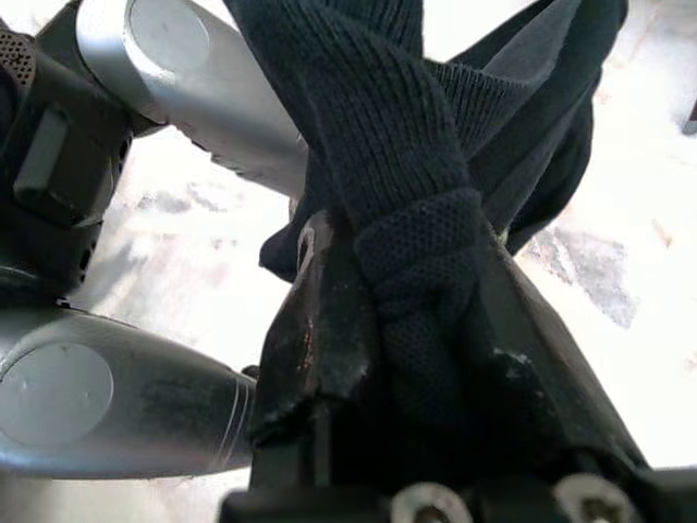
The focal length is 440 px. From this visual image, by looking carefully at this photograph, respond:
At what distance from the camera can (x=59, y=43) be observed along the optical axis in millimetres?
253

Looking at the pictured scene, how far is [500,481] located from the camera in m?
0.07

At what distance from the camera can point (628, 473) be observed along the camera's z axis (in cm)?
6.8

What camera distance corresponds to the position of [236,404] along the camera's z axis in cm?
31.3

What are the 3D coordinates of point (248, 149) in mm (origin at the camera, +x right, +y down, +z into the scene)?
(-66, -70, 288)

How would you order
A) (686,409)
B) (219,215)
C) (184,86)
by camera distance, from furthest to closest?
1. (219,215)
2. (686,409)
3. (184,86)

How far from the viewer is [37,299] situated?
0.26 metres

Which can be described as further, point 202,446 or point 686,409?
point 686,409

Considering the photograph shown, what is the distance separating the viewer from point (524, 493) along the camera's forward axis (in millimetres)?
68

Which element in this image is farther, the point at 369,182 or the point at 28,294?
the point at 28,294

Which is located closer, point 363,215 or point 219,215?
point 363,215

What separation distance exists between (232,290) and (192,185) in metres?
0.28

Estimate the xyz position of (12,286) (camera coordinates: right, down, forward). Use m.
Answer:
(-0.192, 0.017, 0.247)

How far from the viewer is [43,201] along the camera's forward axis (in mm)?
224

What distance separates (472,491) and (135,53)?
10.16 inches

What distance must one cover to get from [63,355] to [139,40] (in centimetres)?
17.5

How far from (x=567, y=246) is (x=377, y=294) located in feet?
3.13

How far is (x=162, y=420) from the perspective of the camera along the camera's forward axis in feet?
0.87

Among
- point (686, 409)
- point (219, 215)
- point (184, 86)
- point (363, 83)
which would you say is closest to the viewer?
point (363, 83)

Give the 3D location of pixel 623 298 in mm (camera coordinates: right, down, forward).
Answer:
(541, 84, 858)

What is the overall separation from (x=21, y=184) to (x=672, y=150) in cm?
113.8

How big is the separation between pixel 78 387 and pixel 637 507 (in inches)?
10.06

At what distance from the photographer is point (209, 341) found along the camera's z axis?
911 millimetres
